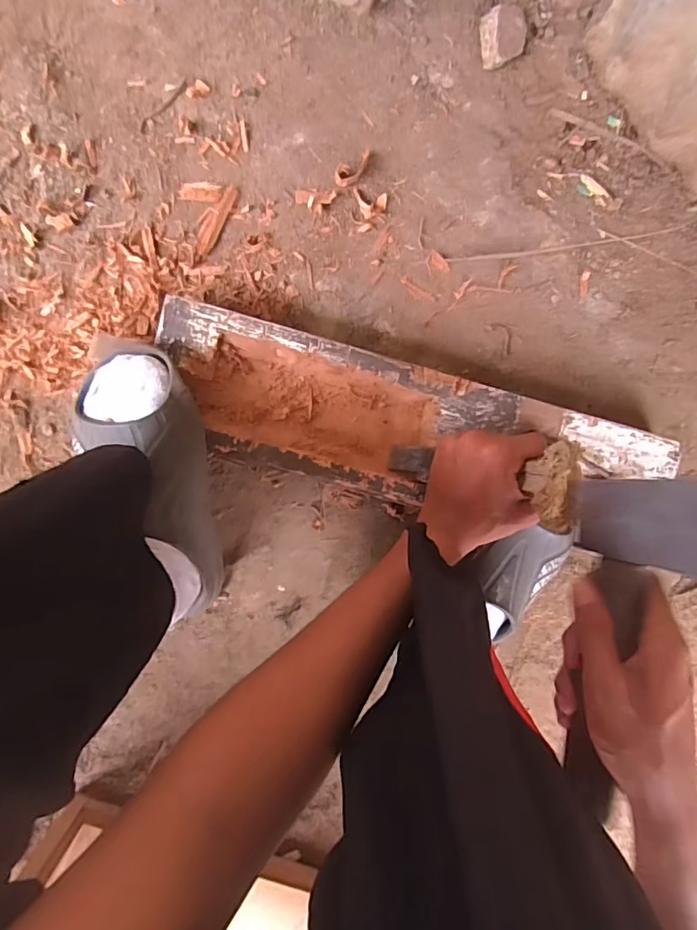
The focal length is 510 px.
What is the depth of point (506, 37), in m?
0.52
